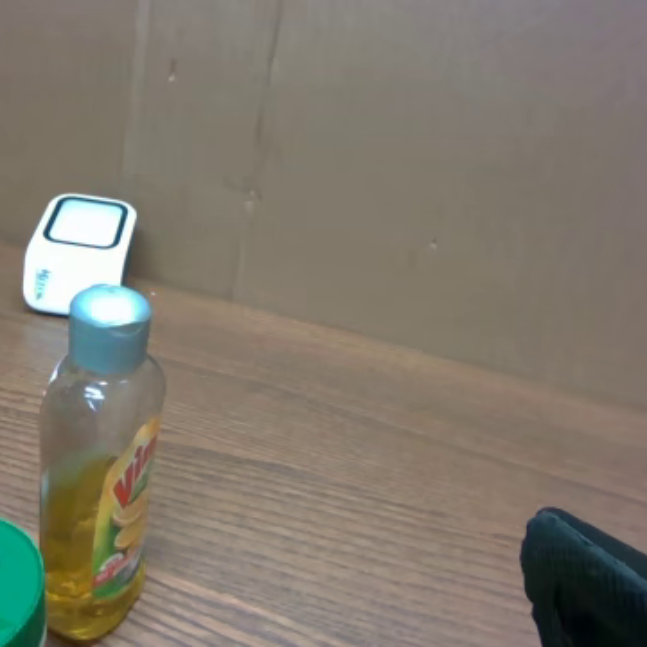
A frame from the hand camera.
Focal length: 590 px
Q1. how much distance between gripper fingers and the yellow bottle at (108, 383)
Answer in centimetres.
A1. 13.8

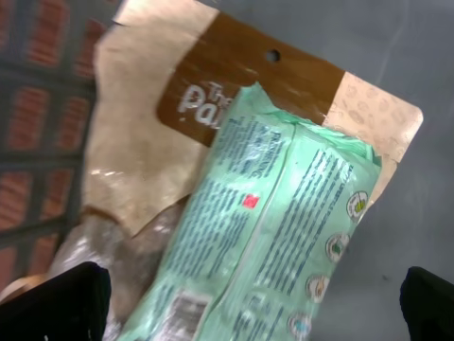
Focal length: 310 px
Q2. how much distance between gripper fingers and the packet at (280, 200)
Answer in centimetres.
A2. 3.8

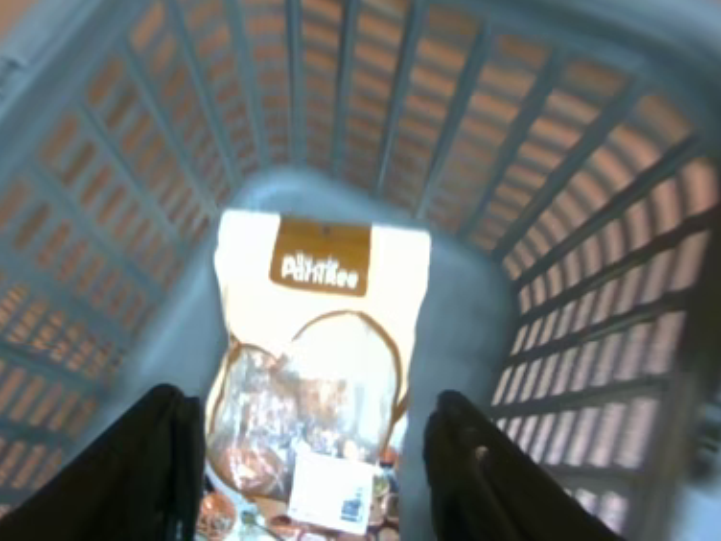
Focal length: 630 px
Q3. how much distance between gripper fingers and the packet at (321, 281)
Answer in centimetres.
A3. 36.0

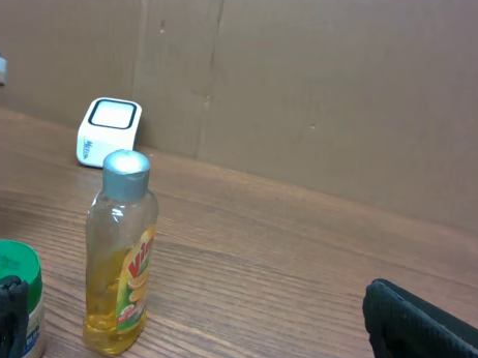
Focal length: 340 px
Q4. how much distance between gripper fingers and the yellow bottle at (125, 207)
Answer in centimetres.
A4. 13.8

